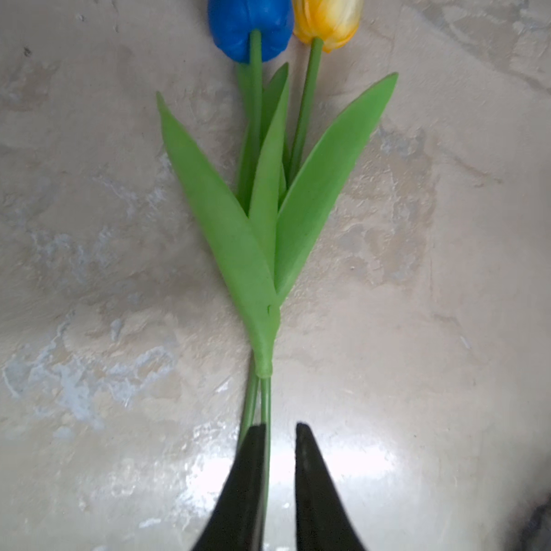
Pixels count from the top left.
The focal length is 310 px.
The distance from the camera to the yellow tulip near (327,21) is 13.5 cm.
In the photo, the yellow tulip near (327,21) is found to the right of the gripper.
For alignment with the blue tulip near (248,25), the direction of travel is left.
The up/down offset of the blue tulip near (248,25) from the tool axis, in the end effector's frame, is 11.3 cm up.
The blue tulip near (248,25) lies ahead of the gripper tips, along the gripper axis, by 9.1 cm.
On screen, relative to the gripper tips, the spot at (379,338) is higher.
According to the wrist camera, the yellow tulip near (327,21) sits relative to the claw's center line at 11.7 cm up.
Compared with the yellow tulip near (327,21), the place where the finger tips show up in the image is lower.
